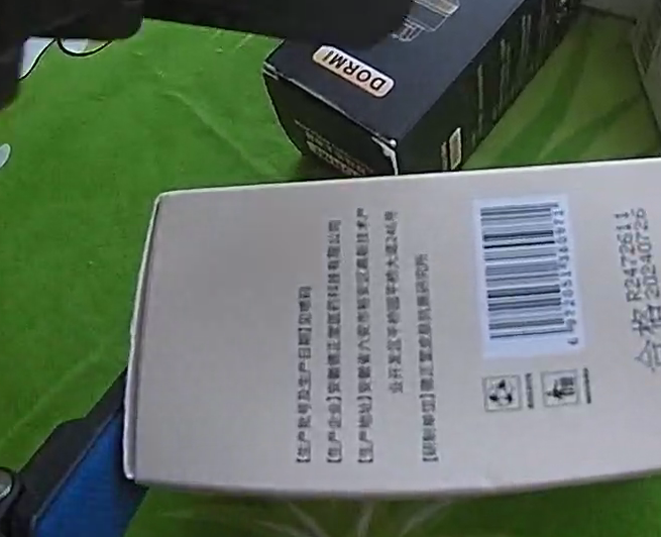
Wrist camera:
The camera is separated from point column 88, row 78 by 191 mm.
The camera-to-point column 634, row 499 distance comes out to 117 mm.
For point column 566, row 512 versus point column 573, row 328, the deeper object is point column 566, row 512.
